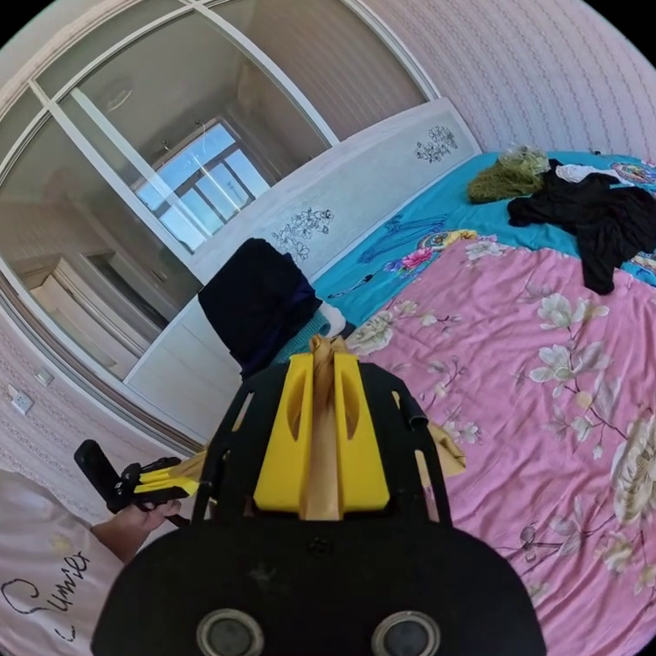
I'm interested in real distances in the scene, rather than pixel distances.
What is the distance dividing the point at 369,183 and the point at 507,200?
2.456ft

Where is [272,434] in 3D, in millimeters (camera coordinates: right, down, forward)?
(-18, 34, 73)

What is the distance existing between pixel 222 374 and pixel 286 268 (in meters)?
1.08

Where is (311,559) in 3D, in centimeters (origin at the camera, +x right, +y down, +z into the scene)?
(-0.3, 4.8, 3.7)

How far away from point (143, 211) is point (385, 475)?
59.36 inches

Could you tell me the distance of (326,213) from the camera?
49.55 inches

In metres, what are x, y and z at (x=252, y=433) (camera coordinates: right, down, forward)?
(-0.025, 0.034, 0.073)

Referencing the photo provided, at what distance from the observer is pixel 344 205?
1.28 metres

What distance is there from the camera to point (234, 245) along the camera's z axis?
45.91 inches

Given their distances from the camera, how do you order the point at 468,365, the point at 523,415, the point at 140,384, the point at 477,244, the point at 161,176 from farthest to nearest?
the point at 140,384, the point at 161,176, the point at 477,244, the point at 468,365, the point at 523,415

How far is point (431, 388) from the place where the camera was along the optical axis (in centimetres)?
52.2

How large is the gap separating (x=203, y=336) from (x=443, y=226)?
4.765 feet

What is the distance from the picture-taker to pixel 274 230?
1204mm

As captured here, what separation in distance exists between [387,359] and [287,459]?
0.64 metres

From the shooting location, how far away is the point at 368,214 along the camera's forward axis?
4.358 feet

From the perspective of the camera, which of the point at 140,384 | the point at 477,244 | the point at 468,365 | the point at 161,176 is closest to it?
the point at 468,365

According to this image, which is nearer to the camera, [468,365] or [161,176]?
[468,365]

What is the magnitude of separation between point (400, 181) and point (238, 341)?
1.34 m

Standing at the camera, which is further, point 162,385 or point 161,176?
point 162,385

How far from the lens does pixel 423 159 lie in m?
1.34

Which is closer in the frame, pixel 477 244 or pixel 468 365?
pixel 468 365

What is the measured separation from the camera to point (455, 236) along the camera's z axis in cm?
91.2

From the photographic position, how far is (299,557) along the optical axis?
0.121ft
